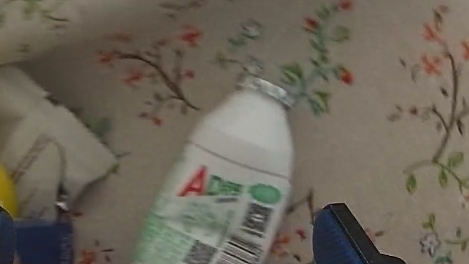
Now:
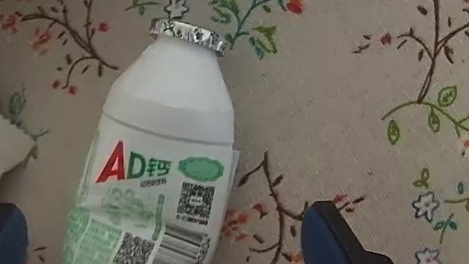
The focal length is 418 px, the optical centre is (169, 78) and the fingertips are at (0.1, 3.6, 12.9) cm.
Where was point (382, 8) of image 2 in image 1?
[413, 86]
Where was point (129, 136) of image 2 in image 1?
[211, 162]
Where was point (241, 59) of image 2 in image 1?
[300, 115]
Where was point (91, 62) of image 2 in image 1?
[176, 101]
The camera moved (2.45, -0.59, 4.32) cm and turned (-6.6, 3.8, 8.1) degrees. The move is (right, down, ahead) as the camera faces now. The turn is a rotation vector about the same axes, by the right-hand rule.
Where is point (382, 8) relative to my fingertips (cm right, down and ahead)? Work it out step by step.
Match in image 1: (413, 86)
Lens distortion: too large to triangulate
Depth ≈ 14.0 cm
Right of the camera ≈ 8.0 cm
Down from the camera ≈ -2.6 cm
From the fingertips = (right, down, depth) - fingertips = (8.0, -2.6, 14.0) - (0.1, 3.6, 12.9) = (7.9, -6.2, 1.1) cm
Between the fingers? no
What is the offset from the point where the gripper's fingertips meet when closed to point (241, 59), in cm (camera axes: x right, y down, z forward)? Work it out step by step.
Match in image 1: (300, 115)
Lens distortion: too large to triangulate
Depth ≈ 15.5 cm
Right of the camera = (x - centre x) × depth / focal length = (241 - 169) × 15.5 / 418 = 2.7 cm
Down from the camera = (y - centre y) × depth / focal length = (59 - 78) × 15.5 / 418 = -0.7 cm
From the fingertips = (right, down, depth) - fingertips = (2.7, -0.7, 15.5) - (0.1, 3.6, 12.9) = (2.6, -4.3, 2.6) cm
Between the fingers? no
